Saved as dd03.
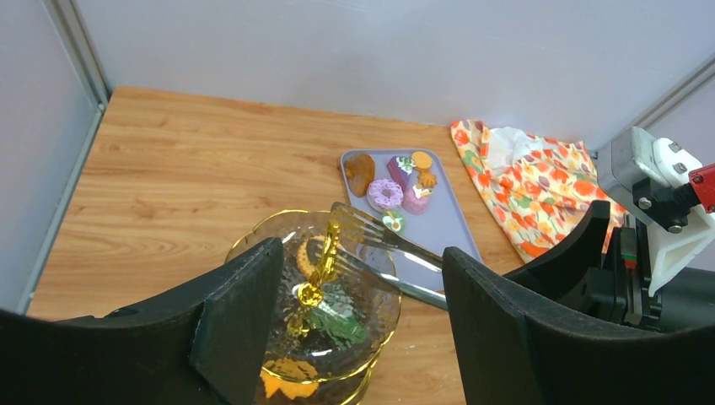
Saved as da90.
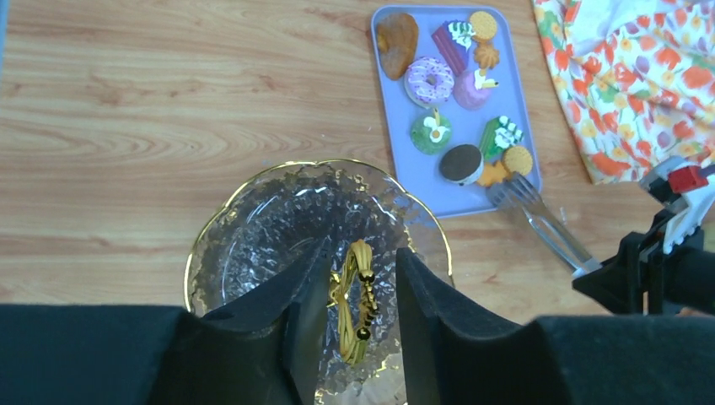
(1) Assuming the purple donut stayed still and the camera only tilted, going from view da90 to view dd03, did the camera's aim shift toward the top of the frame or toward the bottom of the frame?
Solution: Toward the top of the frame.
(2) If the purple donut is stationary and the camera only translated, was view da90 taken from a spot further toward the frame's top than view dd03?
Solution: No.
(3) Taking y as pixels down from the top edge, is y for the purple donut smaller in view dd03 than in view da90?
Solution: No.
